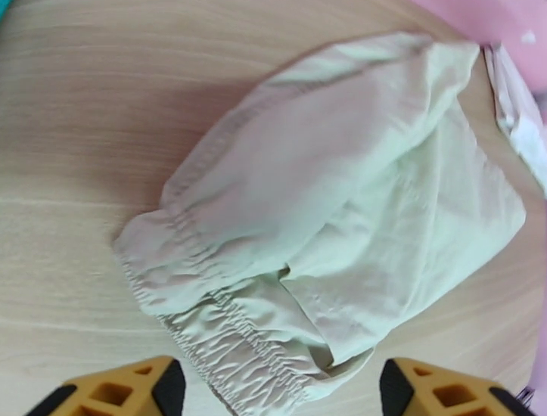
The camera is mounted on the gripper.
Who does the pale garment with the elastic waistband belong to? Can't tell from the photo.
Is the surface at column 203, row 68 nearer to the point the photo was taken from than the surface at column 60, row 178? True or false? False
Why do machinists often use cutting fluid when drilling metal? It cools and lubricates the cutting edge, which helps the drill bit last longer and cut more cleanly.
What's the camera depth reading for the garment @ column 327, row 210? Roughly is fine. 0.20 m
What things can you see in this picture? A pale garment with an elastic waistband on a light wood-grain surface, two yellow-and-black gripper fingers, and some pink and white items at the right edge.
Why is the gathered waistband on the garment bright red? It isn't red; it's a pale, off-white color.
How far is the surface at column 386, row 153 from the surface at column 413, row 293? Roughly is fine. 0.12 m
